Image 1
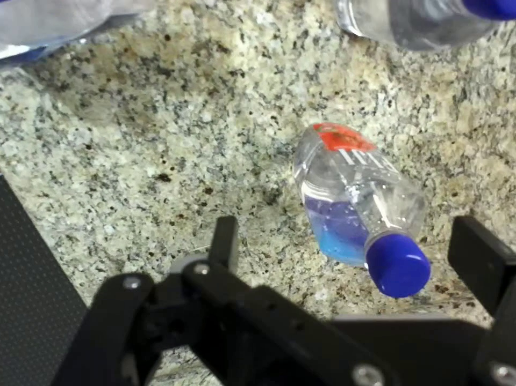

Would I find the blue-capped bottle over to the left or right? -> right
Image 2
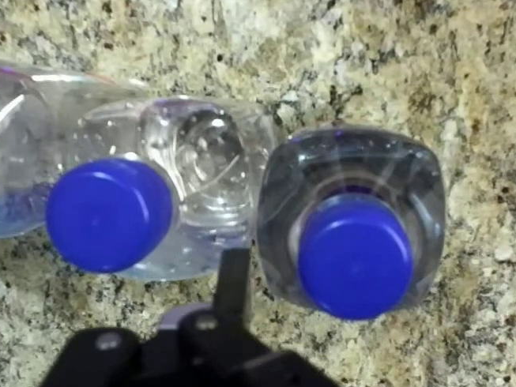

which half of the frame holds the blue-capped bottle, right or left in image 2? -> left
